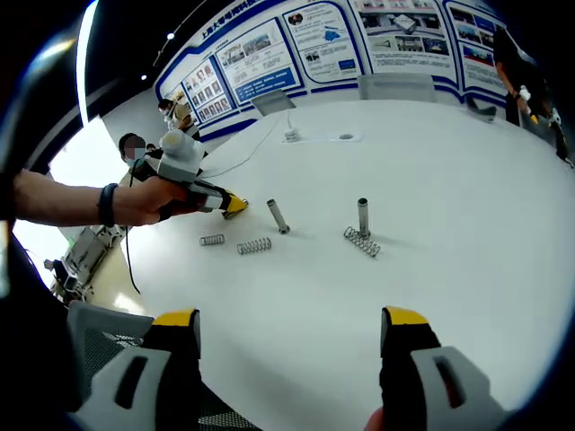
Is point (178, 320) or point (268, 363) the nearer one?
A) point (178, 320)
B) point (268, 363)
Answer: A
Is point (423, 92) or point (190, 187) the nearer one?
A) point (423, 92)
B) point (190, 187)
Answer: B
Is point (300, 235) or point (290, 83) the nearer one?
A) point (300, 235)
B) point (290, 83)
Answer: A
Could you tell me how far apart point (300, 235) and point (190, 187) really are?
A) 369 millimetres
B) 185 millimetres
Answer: B
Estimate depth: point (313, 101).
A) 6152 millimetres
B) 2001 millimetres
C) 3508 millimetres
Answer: B
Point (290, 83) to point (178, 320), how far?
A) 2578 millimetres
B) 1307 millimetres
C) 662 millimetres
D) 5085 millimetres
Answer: A
